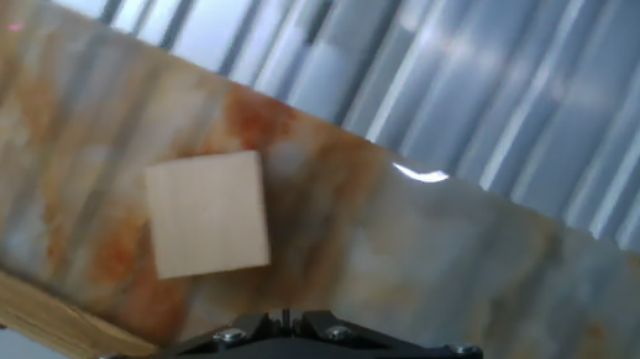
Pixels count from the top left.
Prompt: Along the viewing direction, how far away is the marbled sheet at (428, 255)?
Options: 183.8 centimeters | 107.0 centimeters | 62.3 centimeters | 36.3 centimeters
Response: 36.3 centimeters

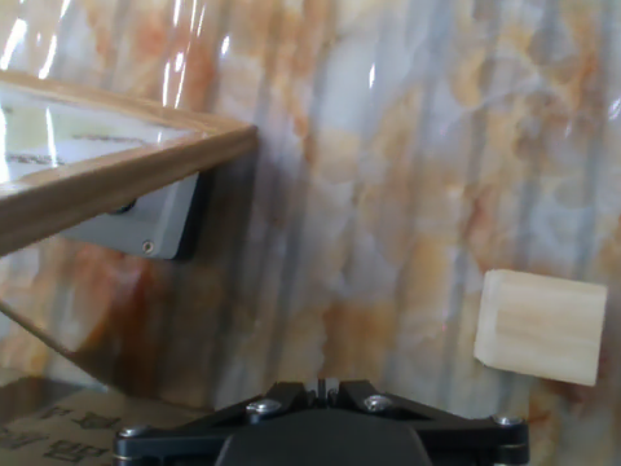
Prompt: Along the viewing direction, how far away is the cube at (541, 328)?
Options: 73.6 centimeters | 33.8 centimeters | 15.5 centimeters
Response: 33.8 centimeters

